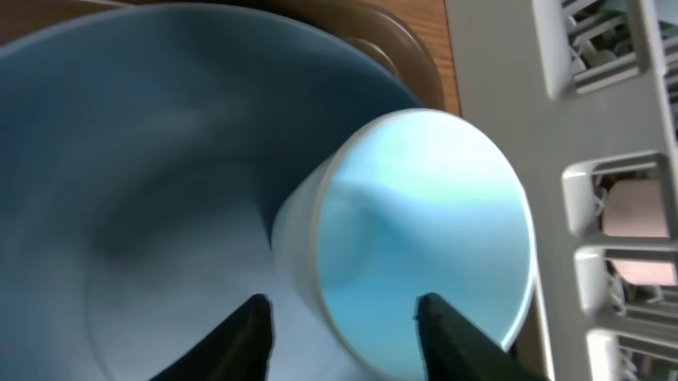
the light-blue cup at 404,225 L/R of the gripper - Right
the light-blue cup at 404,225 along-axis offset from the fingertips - 0.059 m
